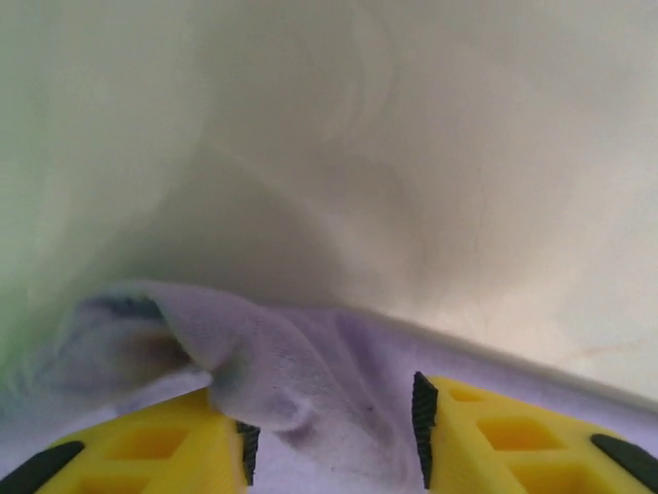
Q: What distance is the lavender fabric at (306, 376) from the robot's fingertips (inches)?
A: 0.6 in
